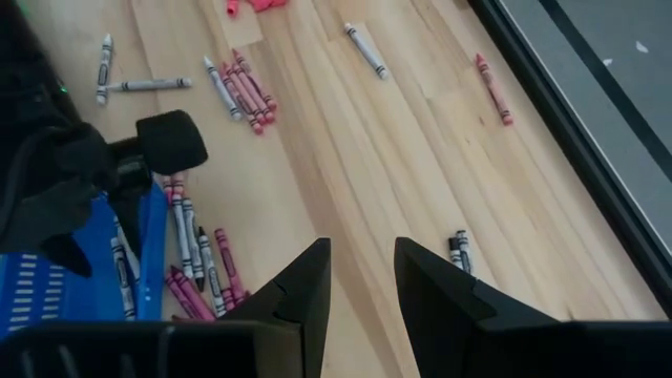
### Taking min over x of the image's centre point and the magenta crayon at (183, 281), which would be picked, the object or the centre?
The object

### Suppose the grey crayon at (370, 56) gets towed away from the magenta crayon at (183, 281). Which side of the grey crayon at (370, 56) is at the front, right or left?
Right

